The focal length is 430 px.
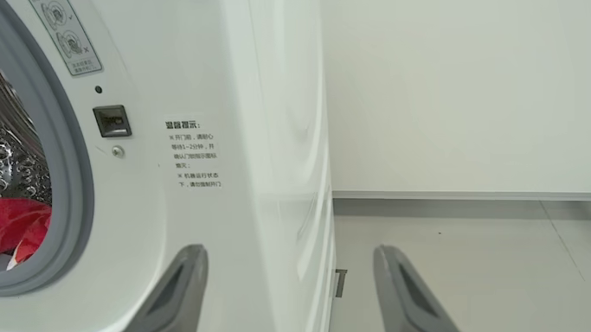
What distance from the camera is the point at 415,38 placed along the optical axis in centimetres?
89.8

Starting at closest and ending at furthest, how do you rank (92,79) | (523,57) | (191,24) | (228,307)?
(191,24) → (92,79) → (228,307) → (523,57)

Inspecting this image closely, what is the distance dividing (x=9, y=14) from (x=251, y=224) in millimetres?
209

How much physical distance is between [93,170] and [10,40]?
3.88 inches

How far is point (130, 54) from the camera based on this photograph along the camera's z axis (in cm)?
26.2

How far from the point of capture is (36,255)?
1.176 feet

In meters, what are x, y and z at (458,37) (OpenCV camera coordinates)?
(0.303, -0.239, 0.884)

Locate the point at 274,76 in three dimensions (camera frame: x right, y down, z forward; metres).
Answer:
(-0.020, -0.070, 0.358)

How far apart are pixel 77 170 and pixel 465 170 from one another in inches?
33.60

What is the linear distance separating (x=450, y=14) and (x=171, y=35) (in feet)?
2.423

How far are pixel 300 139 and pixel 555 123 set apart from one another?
67.6cm

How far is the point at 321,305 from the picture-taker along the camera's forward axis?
636 mm

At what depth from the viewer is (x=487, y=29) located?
34.34 inches

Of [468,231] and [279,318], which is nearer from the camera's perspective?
[279,318]

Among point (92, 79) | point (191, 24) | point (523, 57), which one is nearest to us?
point (191, 24)

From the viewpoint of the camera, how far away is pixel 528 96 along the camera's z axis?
2.963 ft

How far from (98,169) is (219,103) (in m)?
0.122

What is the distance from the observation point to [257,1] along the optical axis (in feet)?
1.006

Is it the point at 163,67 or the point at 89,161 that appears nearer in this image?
the point at 163,67

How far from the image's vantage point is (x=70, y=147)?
0.311 metres

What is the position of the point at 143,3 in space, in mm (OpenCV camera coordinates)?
(-87, -90, 252)

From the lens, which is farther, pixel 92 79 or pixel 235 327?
pixel 235 327

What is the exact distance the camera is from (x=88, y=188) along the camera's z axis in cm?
32.8
